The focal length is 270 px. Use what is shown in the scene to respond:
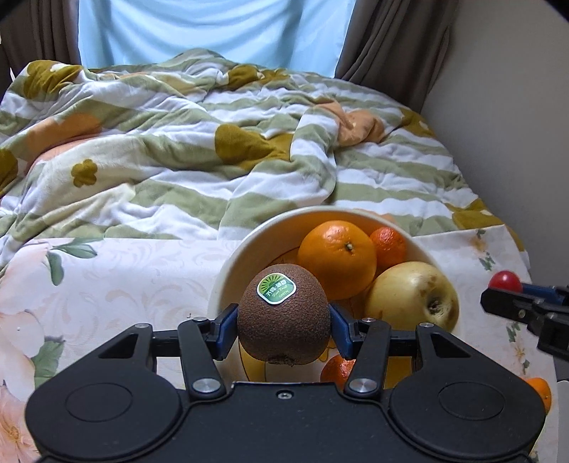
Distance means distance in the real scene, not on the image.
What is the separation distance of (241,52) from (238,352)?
130.3cm

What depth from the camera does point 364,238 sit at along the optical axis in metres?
0.18

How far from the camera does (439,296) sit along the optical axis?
15.1 cm

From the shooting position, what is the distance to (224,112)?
66.0cm

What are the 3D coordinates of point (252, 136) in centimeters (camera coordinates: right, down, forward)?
(-6.9, -23.7, 52.7)

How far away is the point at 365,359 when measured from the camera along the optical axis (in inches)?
2.91

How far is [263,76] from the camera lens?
0.81 metres

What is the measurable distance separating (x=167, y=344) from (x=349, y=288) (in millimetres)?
123

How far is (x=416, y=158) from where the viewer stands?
68.8 cm

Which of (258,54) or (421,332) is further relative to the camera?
(258,54)

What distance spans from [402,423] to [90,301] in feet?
0.71

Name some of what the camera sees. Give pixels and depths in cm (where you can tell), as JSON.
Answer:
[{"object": "small mandarin", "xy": [388, 246], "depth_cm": 19.6}, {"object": "brown kiwi", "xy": [285, 315], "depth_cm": 11.7}, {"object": "yellow apple", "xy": [413, 300], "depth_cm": 14.9}, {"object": "rumpled striped blanket", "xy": [178, 150], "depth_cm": 49.6}, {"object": "cream fruit bowl", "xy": [228, 274], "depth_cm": 16.7}, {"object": "wall", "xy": [516, 107]}]

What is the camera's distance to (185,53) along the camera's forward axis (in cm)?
79.8

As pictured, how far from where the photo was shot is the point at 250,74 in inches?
31.05

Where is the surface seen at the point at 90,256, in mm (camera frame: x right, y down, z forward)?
(-172, 7, 188)

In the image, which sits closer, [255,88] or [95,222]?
[95,222]

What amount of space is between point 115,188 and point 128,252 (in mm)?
339
